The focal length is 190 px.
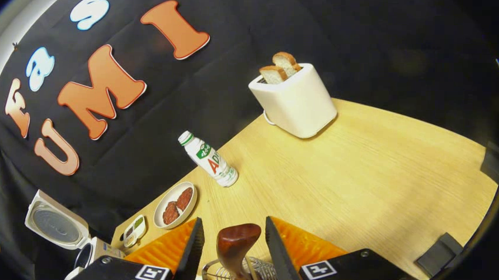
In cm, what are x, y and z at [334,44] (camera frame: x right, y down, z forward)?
(38.9, -46.9, 66.6)

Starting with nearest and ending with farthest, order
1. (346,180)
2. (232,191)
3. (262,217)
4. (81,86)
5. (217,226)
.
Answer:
1. (346,180)
2. (262,217)
3. (217,226)
4. (232,191)
5. (81,86)

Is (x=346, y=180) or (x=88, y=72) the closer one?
(x=346, y=180)

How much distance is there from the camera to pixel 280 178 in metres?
0.390

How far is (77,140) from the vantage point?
585 mm

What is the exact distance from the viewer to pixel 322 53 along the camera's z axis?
748mm

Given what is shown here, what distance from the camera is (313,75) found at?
0.342m

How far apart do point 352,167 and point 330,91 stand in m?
0.680

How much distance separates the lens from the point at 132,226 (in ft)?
1.969

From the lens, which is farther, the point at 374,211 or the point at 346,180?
the point at 346,180

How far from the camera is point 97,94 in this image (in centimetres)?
55.3

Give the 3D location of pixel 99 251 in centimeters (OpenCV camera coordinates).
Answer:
(-42.7, 38.2, 31.6)

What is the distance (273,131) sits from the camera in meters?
0.564

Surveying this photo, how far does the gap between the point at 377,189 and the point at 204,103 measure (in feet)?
2.180

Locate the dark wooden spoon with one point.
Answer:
(237, 251)

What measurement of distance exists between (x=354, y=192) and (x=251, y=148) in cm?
36.6

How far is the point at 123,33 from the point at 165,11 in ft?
0.629

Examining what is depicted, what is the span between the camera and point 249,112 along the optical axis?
0.789 meters
